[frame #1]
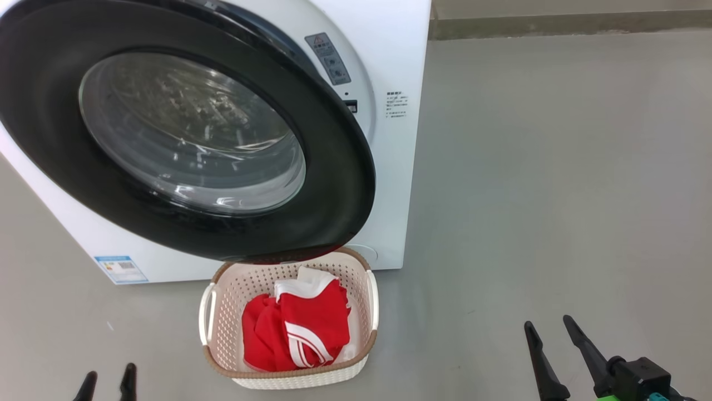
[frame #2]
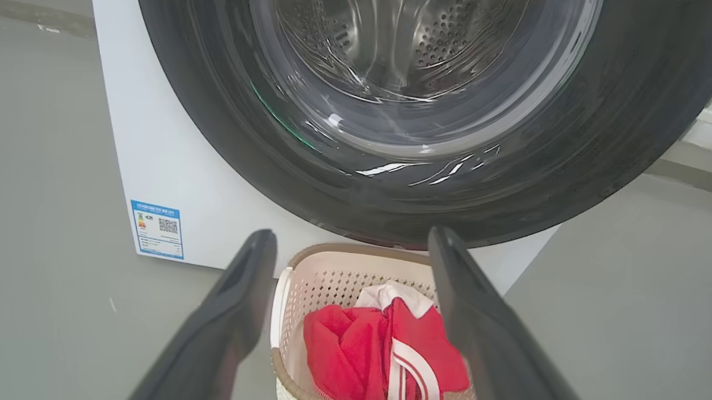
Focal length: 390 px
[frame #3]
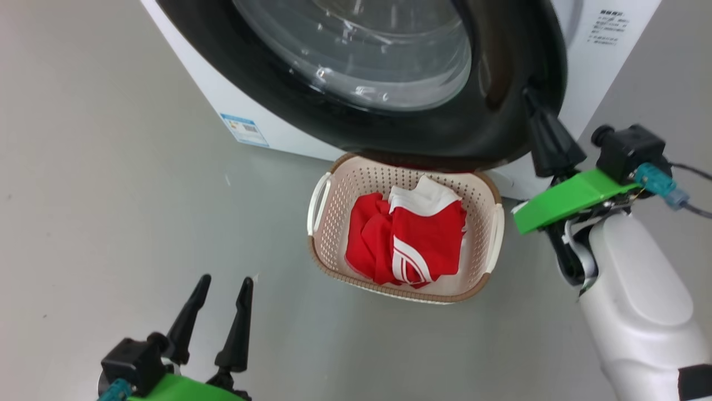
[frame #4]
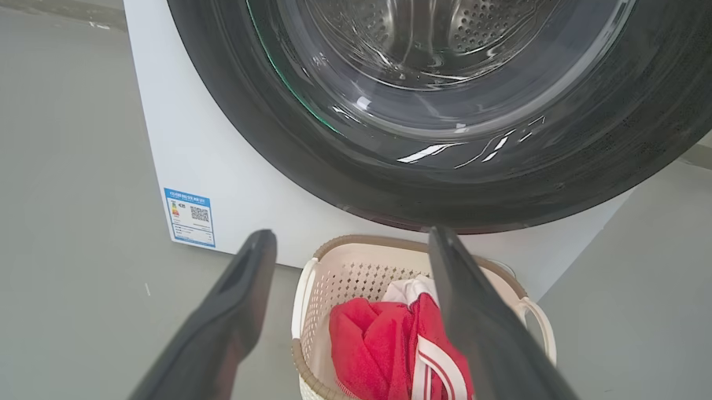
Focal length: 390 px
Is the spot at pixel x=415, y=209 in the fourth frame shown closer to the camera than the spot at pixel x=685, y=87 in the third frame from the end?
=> no
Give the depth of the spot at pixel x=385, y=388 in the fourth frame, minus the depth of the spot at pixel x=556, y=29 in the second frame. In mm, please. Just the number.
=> 71
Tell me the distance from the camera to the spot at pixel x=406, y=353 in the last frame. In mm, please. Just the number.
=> 434
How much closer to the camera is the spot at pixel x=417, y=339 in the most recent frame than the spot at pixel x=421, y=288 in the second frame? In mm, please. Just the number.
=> 145
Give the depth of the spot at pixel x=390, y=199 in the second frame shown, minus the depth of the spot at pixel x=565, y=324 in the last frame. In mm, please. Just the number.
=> -211
